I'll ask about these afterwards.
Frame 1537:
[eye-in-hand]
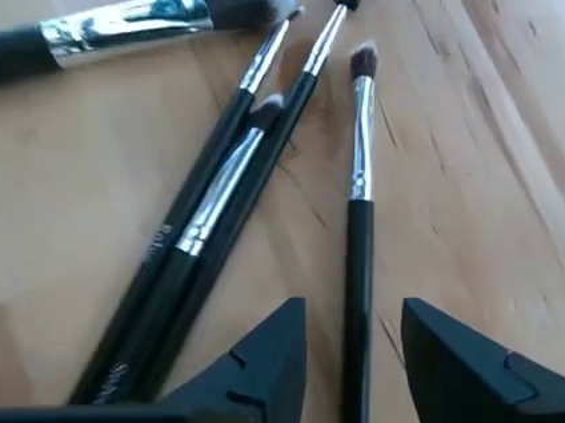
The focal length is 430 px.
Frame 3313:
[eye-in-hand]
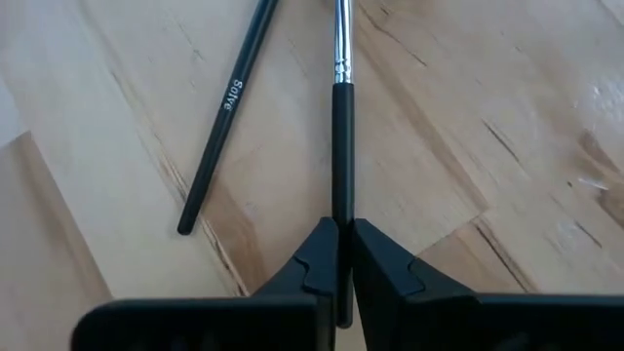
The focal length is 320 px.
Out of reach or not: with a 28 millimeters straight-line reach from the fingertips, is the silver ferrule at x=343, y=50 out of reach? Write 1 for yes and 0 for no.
1
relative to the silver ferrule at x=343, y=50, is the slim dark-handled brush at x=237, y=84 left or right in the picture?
left
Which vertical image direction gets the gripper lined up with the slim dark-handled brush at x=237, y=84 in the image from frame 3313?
up
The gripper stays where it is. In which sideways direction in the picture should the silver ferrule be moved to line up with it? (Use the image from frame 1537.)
right
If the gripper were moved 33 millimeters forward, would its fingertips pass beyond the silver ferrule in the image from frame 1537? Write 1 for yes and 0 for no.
1
